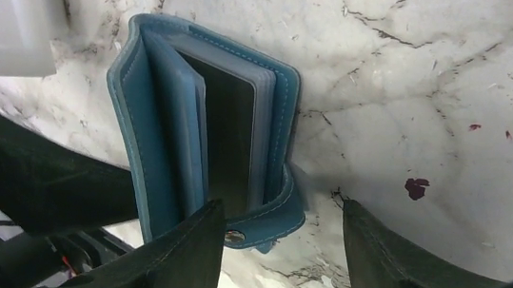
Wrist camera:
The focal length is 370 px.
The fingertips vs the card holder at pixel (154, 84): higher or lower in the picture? Lower
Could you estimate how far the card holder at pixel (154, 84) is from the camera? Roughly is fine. 0.13 meters
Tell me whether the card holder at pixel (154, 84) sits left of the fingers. Yes
